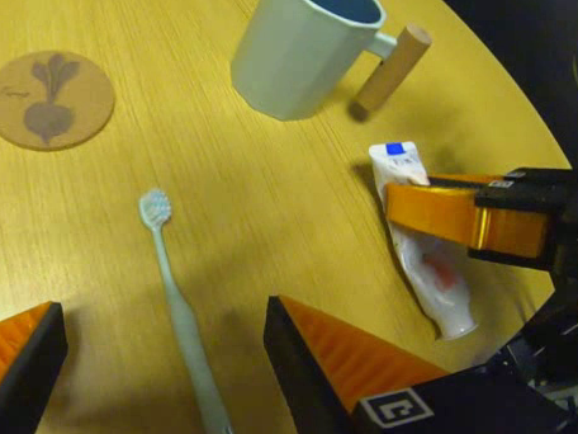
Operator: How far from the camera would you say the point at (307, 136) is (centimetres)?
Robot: Around 28.0 cm
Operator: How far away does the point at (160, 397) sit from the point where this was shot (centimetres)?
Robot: Around 17.0 cm
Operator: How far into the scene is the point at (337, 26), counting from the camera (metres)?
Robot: Around 0.201 m
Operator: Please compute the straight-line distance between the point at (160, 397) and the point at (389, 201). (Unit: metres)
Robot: Around 0.178 m
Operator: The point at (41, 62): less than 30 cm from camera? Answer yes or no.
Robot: Yes
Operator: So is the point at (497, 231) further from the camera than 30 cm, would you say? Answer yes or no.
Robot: No
